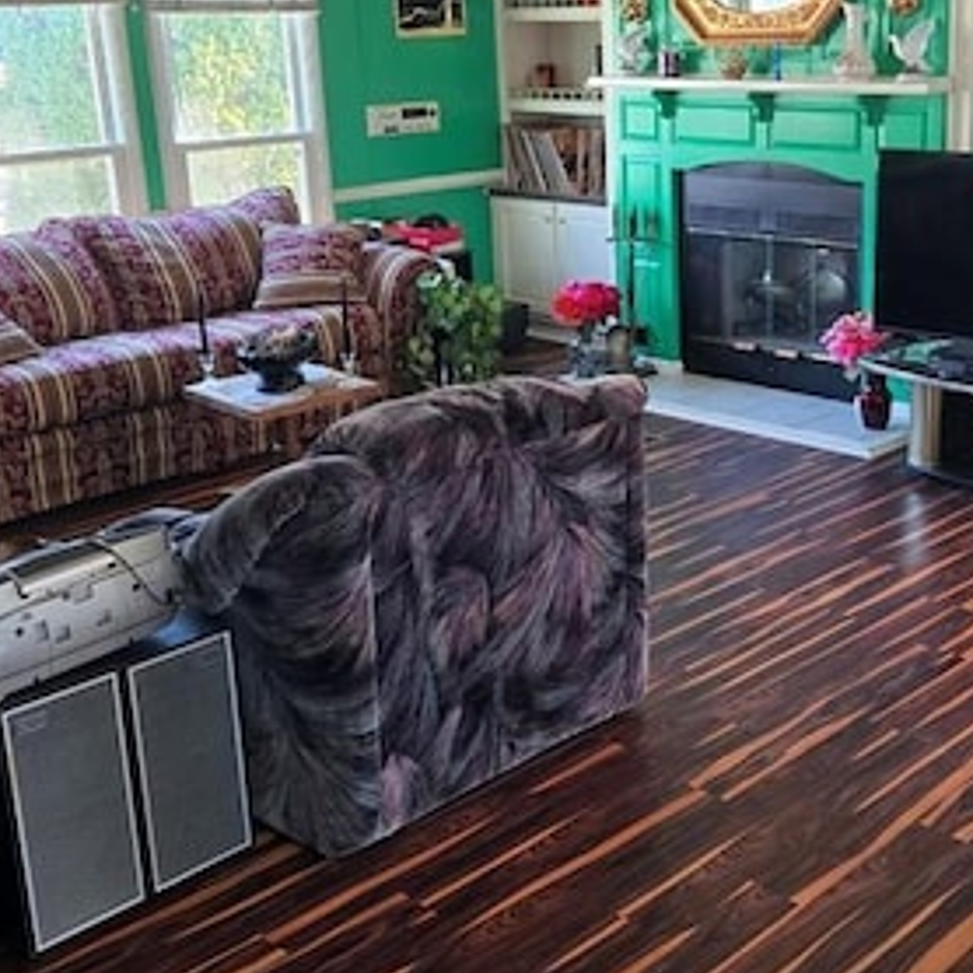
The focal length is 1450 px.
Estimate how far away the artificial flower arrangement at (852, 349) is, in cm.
575.0
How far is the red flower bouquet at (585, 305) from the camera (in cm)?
647.7
